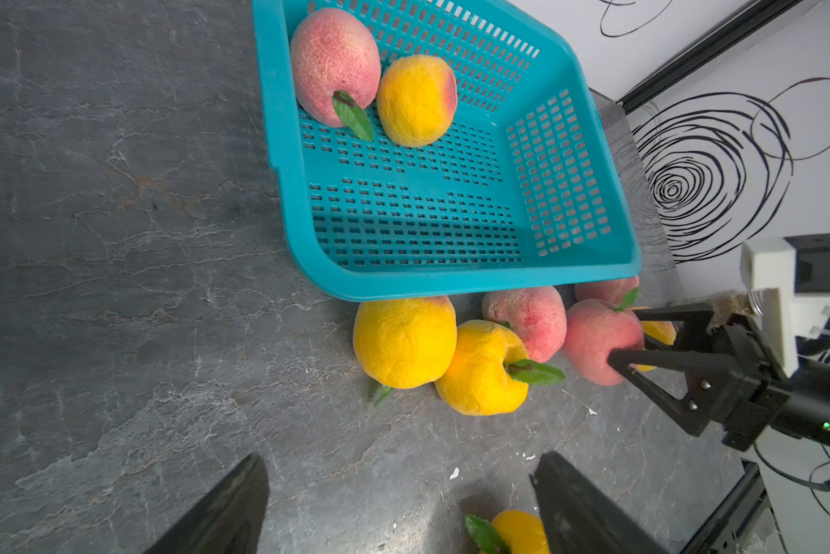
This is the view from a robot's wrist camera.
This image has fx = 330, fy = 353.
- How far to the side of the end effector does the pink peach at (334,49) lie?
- Left: 0.047m.
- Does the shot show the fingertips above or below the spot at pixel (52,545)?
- Above.
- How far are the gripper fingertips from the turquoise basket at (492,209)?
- 0.342m.
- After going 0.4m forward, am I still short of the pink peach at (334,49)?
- No.
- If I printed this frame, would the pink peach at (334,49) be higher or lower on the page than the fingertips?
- Higher.
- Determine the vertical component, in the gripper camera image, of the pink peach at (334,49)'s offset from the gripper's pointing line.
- Up: 0.122m.
